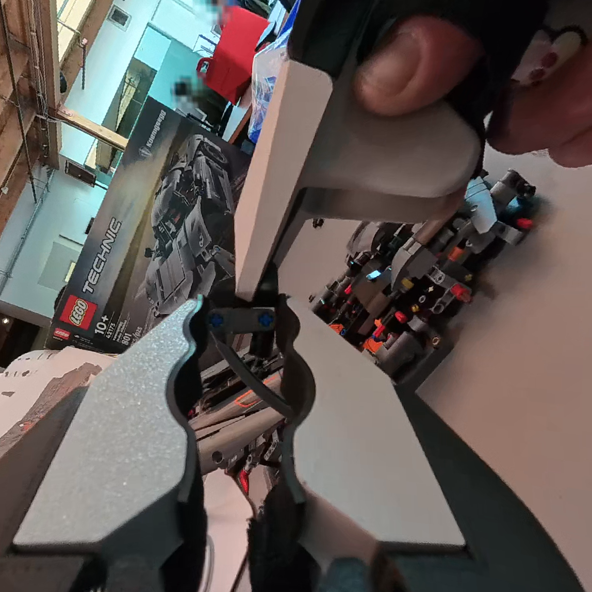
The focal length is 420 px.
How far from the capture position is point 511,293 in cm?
26.0

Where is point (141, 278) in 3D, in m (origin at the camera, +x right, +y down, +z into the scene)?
(-0.236, -0.024, 0.605)

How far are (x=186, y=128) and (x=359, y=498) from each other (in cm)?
71.0

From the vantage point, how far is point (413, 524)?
6.4 cm

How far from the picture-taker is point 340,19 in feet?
0.375

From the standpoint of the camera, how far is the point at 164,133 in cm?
66.2

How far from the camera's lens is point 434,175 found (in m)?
0.127

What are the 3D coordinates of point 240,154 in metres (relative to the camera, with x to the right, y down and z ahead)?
(-0.102, -0.231, 0.723)

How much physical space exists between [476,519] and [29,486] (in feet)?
0.242

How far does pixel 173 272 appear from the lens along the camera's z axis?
24.84 inches

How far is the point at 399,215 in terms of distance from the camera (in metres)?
0.154

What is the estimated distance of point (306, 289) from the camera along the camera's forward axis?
50.2 centimetres

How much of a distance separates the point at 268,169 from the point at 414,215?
5.9cm

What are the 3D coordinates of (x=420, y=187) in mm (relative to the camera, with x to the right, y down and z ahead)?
(33, -29, 126)

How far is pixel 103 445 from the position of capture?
0.235 feet
